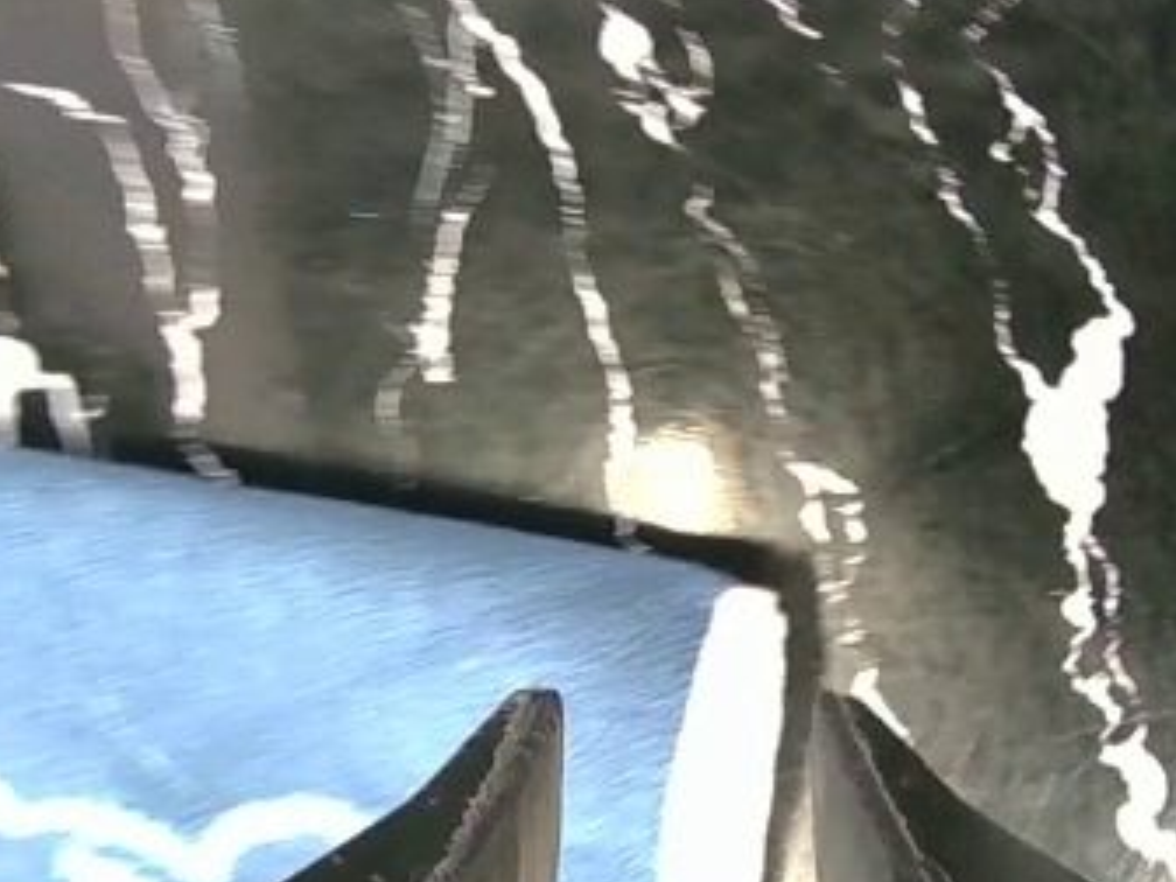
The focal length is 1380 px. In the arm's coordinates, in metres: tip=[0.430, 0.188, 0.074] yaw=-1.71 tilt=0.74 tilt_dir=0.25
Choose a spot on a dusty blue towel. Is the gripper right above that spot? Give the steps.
Dusty blue towel: at (29, 708)
Where the gripper would land: (828, 598)
Error right in the image ≈ -0.149 m
Error up in the image ≈ -0.029 m
Image right, in the arm's axes = (cos(yaw), sin(yaw)) = (cos(-1.71), sin(-1.71)) = (-0.139, -0.990)
Image up, in the arm's axes = (-sin(yaw), cos(yaw)) = (0.990, -0.139)
Move = error right · image right + error up · image up = -0.149 · (-0.139, -0.990) + (-0.029) · (0.990, -0.139) = (-0.008, 0.152) m
Goal = tip + move = (0.430, 0.188) + (-0.008, 0.152) = (0.422, 0.340) m
Distance to move = √((-0.008)² + 0.152²) = 0.152 m
Lined up (within 0.02 m)? 0.152 ≥ 0.02, so no
